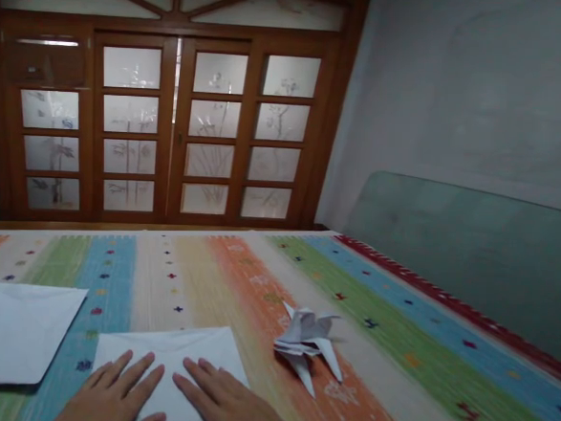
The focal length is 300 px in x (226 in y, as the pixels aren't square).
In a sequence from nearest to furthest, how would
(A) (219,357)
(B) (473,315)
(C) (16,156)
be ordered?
(A) (219,357)
(B) (473,315)
(C) (16,156)

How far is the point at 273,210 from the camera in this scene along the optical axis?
112.60 inches

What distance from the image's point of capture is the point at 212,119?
7.098 ft

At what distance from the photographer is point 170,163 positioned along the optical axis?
219.7 cm

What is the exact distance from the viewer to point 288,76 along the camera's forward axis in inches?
85.67

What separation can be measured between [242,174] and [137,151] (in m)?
0.904

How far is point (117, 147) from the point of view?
2001mm

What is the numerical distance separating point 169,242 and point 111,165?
1.746 metres

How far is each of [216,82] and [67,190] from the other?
1642mm

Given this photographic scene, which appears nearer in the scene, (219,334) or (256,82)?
(219,334)

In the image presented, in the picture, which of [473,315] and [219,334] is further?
[473,315]

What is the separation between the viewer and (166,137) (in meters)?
2.105

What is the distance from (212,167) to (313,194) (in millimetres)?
952

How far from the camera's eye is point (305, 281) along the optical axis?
78.6 cm

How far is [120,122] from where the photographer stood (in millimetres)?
1852

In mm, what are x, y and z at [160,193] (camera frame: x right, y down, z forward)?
(-961, -167, 2333)

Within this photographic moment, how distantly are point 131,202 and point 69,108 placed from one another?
113.4 centimetres

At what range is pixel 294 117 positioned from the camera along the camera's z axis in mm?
2386

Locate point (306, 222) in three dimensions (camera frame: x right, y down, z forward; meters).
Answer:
(0.212, 0.132, 3.037)

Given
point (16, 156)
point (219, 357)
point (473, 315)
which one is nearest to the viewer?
point (219, 357)

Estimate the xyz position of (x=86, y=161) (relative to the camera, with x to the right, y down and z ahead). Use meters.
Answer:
(-1.470, -0.476, 1.971)

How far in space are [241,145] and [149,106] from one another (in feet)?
2.736
